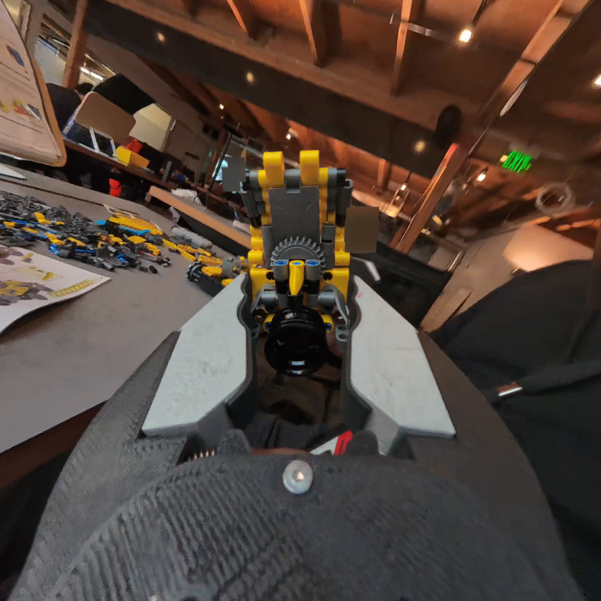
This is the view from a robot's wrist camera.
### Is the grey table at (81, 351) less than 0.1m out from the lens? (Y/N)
N

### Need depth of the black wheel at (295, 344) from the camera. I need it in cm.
12.0cm

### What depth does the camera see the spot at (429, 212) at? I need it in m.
3.560m

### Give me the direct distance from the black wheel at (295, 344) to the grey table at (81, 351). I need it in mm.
205mm

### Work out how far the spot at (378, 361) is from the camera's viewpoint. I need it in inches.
3.2in

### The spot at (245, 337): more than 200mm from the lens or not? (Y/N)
N

